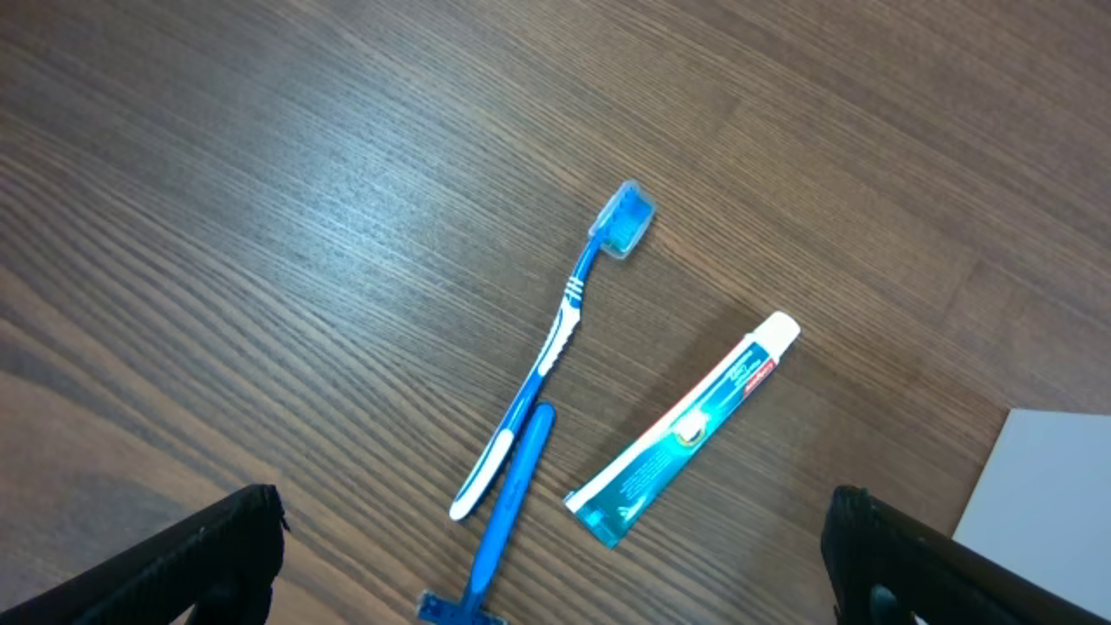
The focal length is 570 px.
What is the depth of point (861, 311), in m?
0.305
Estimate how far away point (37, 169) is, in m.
0.269
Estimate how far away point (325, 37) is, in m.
0.291
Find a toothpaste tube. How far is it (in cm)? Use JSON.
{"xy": [611, 500], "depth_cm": 27.2}
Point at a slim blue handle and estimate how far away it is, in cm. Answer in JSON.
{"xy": [530, 445], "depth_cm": 26.8}
